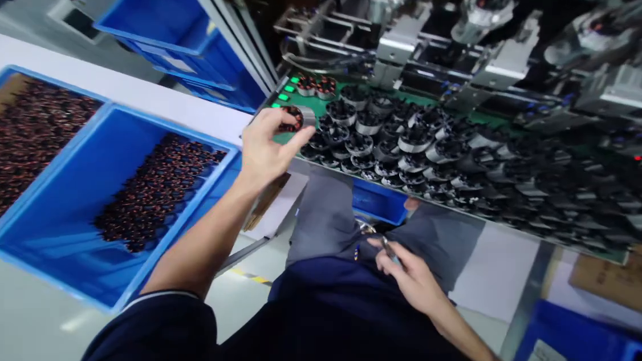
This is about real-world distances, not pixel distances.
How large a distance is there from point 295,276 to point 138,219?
0.502 metres

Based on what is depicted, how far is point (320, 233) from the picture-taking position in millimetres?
435

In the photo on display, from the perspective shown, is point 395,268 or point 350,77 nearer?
point 395,268

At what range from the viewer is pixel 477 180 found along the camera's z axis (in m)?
0.292

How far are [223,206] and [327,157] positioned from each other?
0.230 metres

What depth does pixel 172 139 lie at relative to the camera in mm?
557

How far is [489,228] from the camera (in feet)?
2.278

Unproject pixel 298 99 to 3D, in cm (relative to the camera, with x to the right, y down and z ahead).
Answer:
(-5.7, -28.0, 46.0)

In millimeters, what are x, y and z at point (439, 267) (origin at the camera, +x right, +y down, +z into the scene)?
(281, 274, 415)

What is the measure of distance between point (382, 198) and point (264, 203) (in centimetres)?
72.9

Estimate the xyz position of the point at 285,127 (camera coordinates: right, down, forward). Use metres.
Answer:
(-0.054, -0.108, 0.276)

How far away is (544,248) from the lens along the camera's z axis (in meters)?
0.484

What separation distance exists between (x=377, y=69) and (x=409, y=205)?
0.852 meters

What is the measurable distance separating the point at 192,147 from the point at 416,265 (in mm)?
673

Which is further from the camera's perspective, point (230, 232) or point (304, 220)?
point (304, 220)

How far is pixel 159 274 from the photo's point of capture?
0.279 m

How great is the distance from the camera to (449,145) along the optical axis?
265 mm

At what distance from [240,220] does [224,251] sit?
0.253 feet

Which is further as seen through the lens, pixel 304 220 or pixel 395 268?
pixel 304 220

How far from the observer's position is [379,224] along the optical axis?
1.112 metres

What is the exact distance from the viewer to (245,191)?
0.278m
